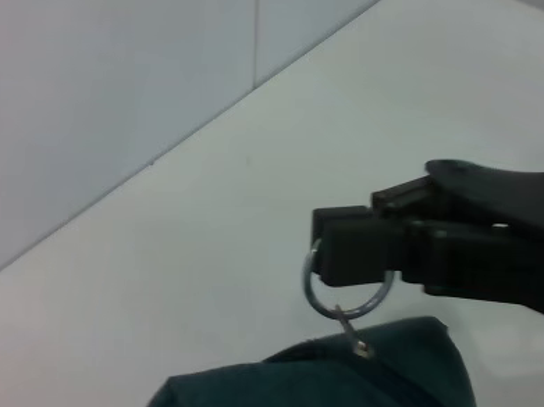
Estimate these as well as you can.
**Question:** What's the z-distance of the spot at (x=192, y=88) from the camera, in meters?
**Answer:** 0.572 m

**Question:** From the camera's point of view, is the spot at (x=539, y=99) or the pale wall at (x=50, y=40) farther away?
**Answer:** the spot at (x=539, y=99)

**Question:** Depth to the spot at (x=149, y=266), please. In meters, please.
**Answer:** 0.510 m

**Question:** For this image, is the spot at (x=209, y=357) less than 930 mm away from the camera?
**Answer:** yes

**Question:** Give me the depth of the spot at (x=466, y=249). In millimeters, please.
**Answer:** 313 mm

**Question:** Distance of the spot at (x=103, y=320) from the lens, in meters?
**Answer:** 0.479 m

